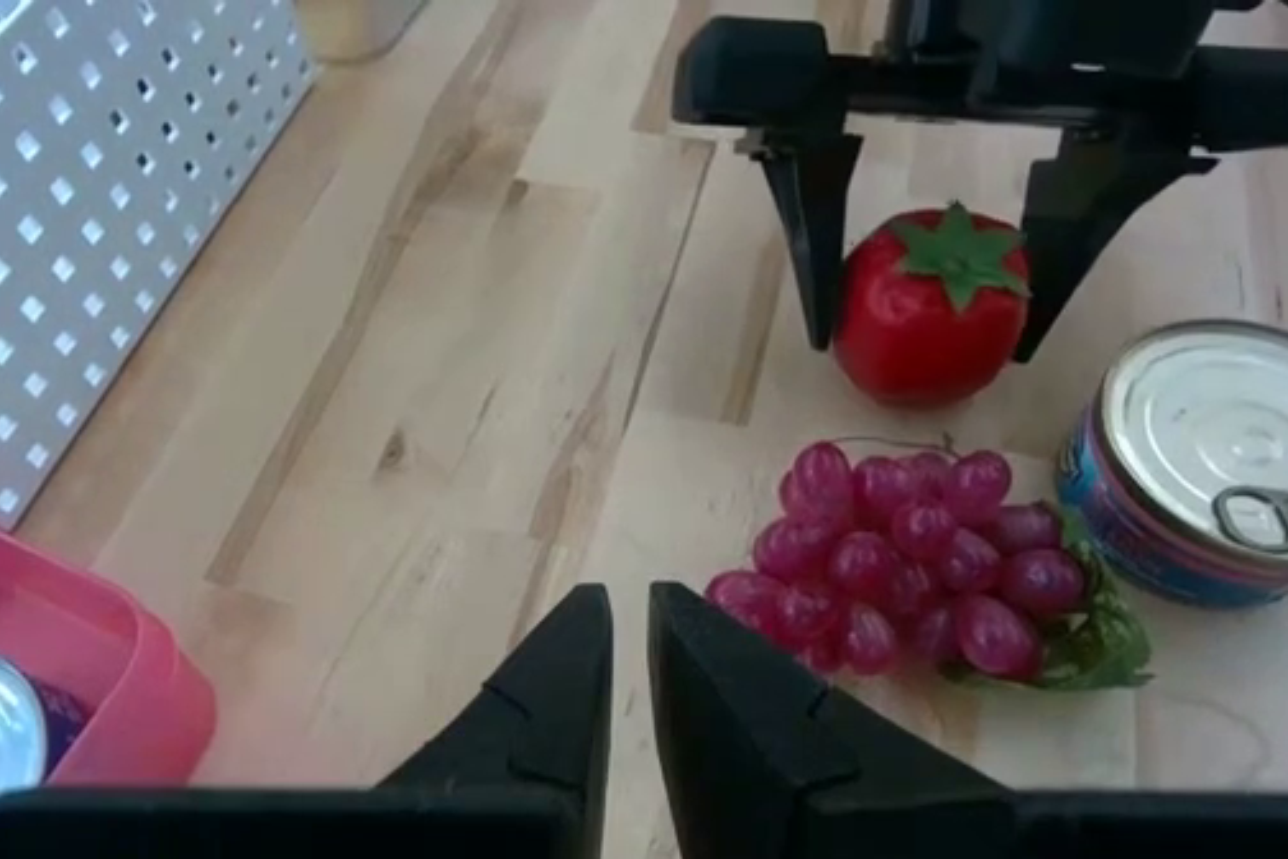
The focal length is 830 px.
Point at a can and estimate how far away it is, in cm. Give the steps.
Position in the image: (1215, 448)
Endpoints: (1211, 320), (1211, 607)
Span in the image = 607 − 320 = 287 px
Physical span ≈ 9.2 cm
Depth = focal length × physical span ÷ span in the image = 830 × 9.2 ÷ 287 = 26.6 cm
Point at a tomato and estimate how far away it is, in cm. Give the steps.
Position in the image: (936, 272)
Endpoints: (919, 404), (945, 212)
Span in the image = √((945 − 919)² + (404 − 212)²) = 194 px
Physical span ≈ 6.4 cm
Depth = focal length × physical span ÷ span in the image = 830 × 6.4 ÷ 194 = 27.4 cm
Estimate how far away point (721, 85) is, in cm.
24.3
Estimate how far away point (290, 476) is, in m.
0.316
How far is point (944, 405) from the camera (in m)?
0.291
